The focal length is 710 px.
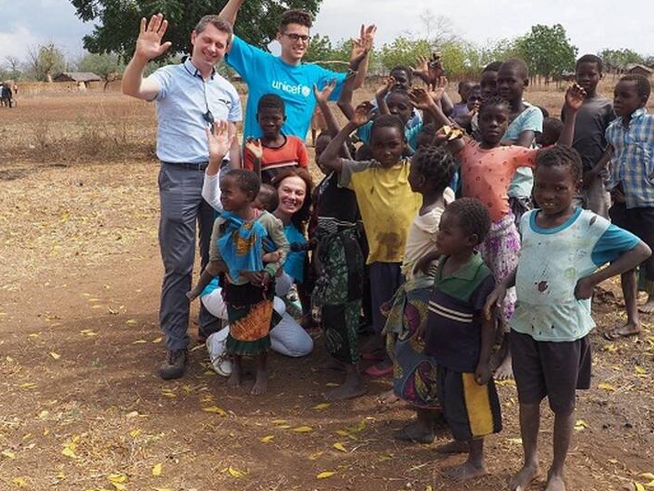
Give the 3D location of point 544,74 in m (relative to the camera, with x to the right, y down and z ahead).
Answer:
(17.65, -13.86, 56.74)

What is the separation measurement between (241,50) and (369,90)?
34.3 meters

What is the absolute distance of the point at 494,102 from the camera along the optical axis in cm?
366

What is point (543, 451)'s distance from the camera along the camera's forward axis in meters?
3.35

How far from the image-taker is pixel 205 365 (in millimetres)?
4642

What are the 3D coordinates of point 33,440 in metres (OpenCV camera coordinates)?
(-1.49, 0.99, 3.75)

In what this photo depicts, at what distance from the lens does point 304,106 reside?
4.67 m

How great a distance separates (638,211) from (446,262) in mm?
2128

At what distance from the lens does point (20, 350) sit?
5.05 meters

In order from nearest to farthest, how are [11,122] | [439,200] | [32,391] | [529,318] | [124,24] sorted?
[529,318]
[439,200]
[32,391]
[124,24]
[11,122]

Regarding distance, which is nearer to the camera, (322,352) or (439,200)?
(439,200)

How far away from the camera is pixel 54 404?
418 cm

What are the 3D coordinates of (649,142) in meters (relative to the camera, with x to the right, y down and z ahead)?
(2.07, -0.66, 4.46)

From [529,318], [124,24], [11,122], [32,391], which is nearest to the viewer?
[529,318]

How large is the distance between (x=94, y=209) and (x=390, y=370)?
21.4 feet

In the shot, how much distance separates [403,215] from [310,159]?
11.0 metres

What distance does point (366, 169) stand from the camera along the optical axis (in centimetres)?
373

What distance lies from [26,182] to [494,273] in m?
10.1

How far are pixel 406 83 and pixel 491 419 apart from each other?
265 centimetres

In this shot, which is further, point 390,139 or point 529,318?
point 390,139

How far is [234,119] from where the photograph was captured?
4.48 meters

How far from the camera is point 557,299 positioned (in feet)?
9.15

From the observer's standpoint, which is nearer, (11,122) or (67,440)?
(67,440)
